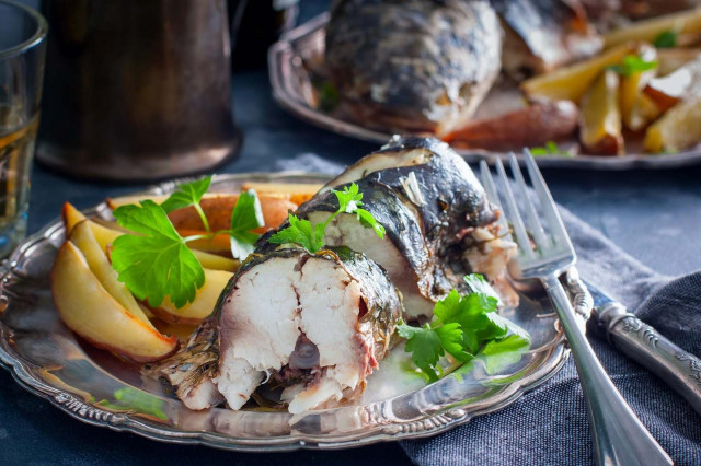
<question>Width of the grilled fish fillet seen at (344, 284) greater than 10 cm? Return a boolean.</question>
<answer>False</answer>
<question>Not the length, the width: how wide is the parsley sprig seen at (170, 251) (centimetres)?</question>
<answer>That'd be about 4.5 cm.</answer>
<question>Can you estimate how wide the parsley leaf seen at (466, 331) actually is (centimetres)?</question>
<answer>It measures about 4.7 cm.</answer>
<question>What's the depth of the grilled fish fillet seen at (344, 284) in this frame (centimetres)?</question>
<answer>That's 48.1 cm.</answer>
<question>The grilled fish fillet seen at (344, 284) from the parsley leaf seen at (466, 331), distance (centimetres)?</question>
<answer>Roughly 6.9 cm.</answer>
